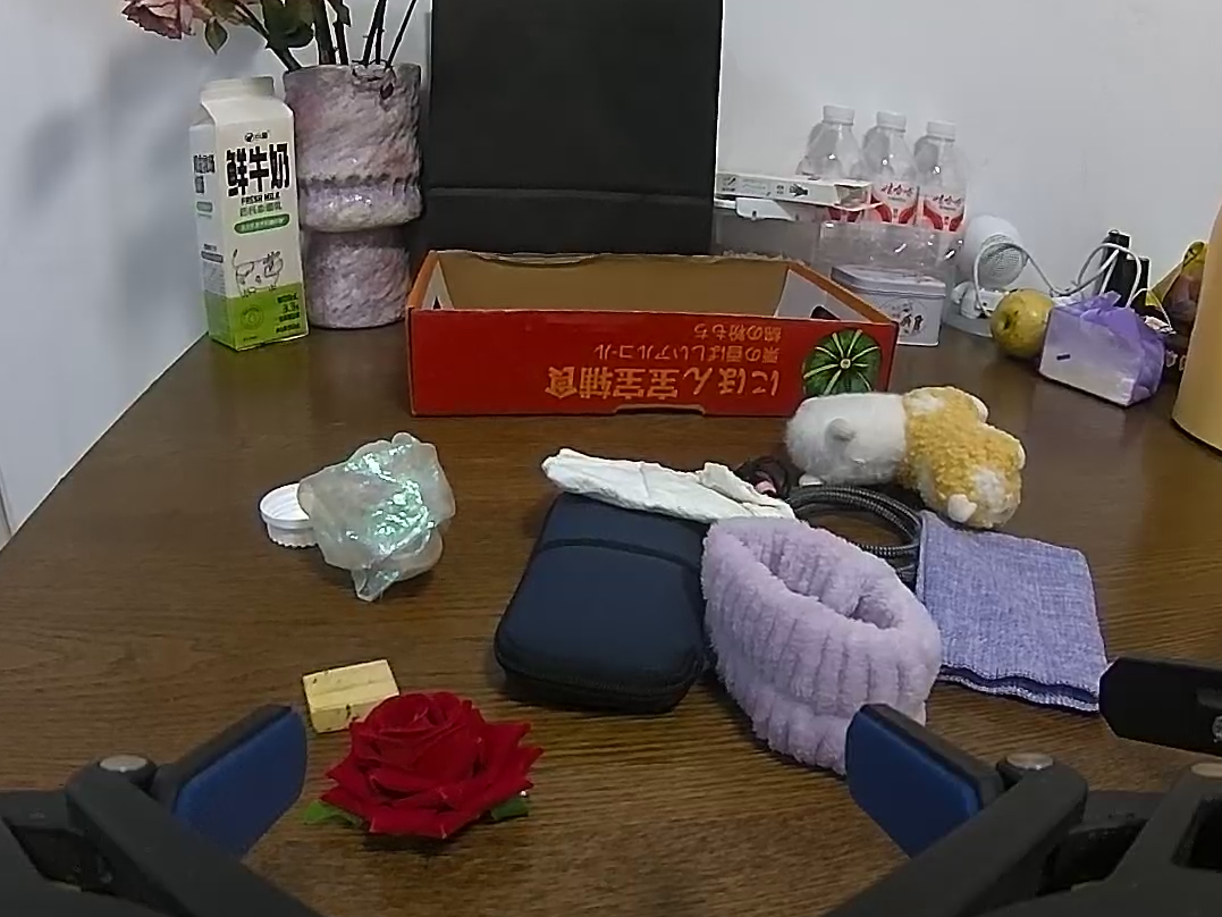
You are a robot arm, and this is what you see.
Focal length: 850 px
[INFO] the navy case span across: 7 centimetres
